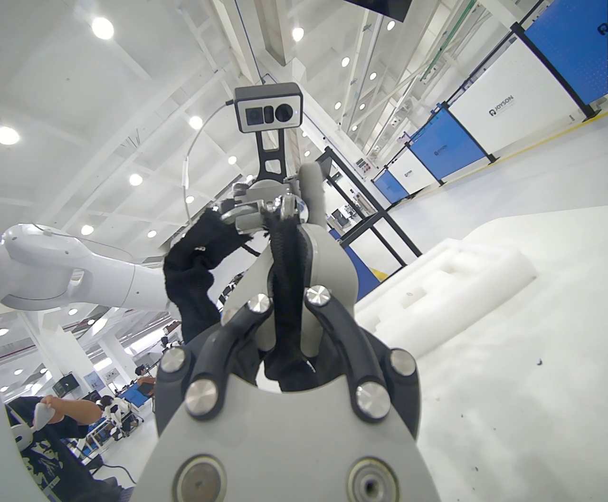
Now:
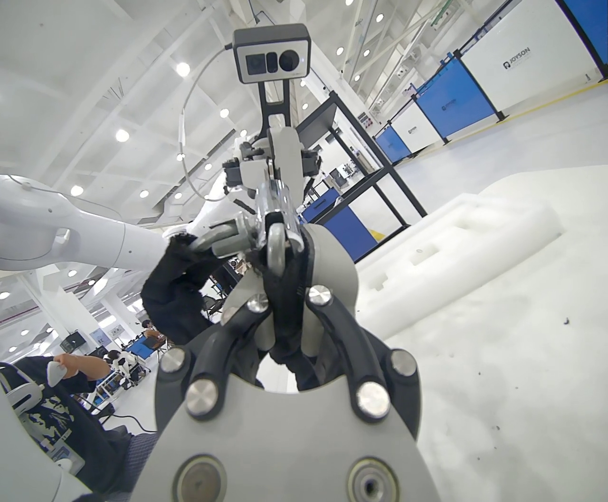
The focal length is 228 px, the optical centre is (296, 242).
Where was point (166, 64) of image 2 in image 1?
[181, 118]
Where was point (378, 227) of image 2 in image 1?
[380, 266]
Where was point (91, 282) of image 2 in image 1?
[90, 322]
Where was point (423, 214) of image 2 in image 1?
[419, 254]
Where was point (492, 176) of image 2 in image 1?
[488, 215]
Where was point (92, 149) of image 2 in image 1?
[106, 192]
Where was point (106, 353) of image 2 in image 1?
[99, 399]
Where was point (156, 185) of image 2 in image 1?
[164, 225]
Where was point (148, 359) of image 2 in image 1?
[142, 407]
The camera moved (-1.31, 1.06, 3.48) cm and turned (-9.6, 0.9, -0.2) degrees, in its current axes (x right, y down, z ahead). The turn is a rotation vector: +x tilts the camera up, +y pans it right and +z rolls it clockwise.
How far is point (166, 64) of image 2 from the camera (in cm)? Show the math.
In image 1: (181, 118)
Lens distortion: too large to triangulate
Estimated depth ≈ 386.4 cm
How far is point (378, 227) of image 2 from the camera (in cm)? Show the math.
In image 1: (380, 266)
Lens distortion: small
Corrected for the turn = (380, 266) rotated by (9.6, -0.9, 0.2) degrees = (376, 228)
Shift in x = 376 - 378 = -2 px, too small to triangulate
Estimated depth ≈ 265.0 cm
